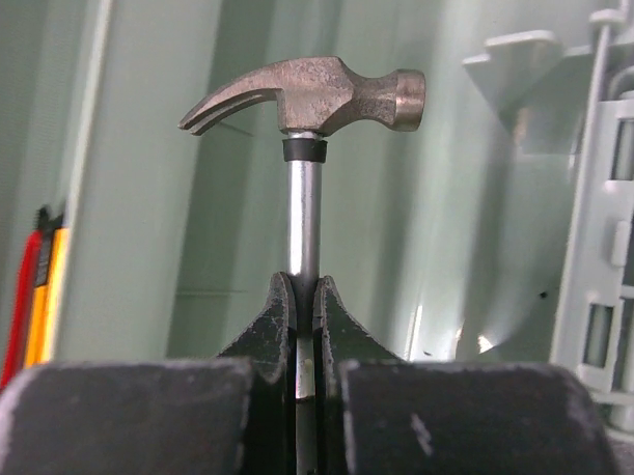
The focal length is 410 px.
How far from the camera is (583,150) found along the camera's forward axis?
93 mm

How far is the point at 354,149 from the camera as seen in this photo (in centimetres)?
26.3

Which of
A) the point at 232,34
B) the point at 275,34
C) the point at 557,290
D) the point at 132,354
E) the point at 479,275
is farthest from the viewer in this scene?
the point at 275,34

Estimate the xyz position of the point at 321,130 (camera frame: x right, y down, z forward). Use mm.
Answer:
(1, -35, 131)

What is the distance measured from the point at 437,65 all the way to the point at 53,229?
229mm

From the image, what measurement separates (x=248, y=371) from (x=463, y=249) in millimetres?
198

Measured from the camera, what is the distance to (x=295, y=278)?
13.8 cm

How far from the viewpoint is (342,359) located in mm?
78

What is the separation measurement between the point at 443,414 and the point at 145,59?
0.508ft

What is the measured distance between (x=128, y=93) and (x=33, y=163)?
0.126m

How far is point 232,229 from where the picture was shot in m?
0.253

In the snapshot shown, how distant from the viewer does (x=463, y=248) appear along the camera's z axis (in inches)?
8.44

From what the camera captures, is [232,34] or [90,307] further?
[232,34]

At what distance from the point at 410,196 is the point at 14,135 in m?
0.222

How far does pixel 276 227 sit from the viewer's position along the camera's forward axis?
0.280 meters

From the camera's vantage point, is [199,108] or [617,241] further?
[199,108]

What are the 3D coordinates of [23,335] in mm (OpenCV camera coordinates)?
(-159, 53, 215)

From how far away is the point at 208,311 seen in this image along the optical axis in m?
0.248

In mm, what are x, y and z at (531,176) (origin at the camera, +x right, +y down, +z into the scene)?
(104, -29, 198)

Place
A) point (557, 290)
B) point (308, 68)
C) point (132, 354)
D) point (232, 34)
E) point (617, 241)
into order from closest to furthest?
point (617, 241), point (308, 68), point (132, 354), point (557, 290), point (232, 34)

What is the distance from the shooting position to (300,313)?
0.350 feet

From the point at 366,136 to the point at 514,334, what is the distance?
14.2 centimetres

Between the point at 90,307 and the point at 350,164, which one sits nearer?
the point at 90,307
